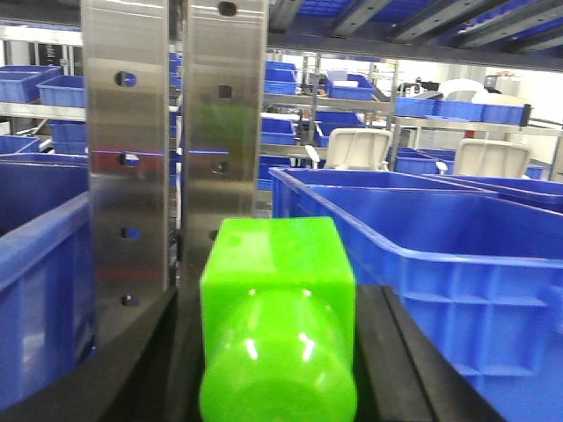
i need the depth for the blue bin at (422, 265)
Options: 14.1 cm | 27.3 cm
27.3 cm
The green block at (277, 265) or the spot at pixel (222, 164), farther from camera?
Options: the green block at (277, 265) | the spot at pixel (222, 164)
the spot at pixel (222, 164)
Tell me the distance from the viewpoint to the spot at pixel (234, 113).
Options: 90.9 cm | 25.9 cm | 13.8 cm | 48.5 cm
25.9 cm
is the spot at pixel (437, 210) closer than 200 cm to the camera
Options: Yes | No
Yes
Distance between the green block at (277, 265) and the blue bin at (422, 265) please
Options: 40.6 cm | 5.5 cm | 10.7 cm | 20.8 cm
20.8 cm
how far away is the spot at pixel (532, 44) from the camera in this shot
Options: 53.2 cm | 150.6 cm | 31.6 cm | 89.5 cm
89.5 cm
